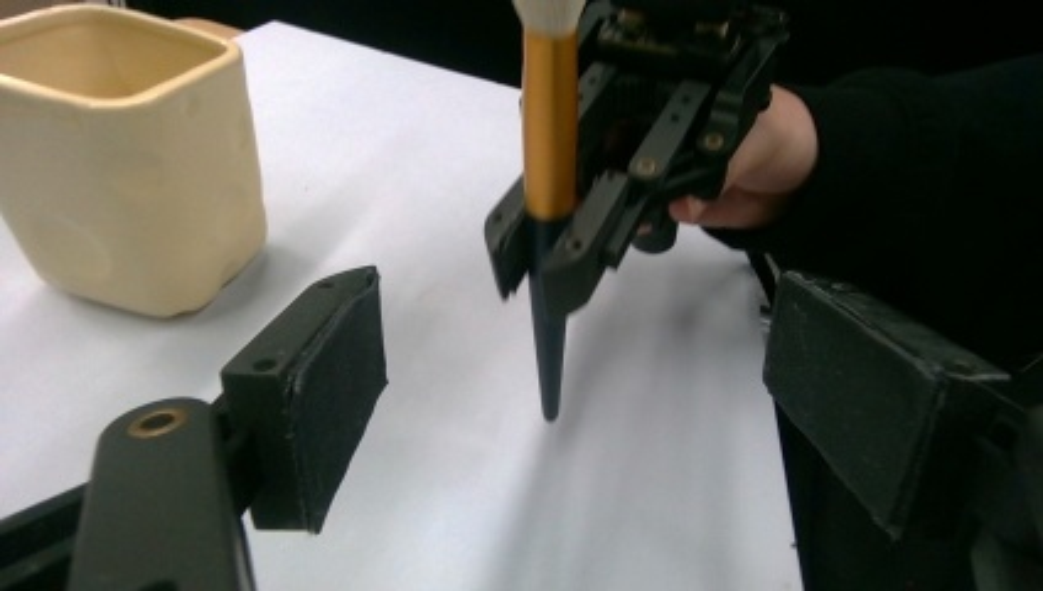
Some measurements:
Before I do anything, I need to know how wide the gold ferrule is. Answer in centimeters. No need to be exact. Leave out the unit.
1
I'd like to know which is nearer the camera: the gold ferrule or the cup.
gold ferrule
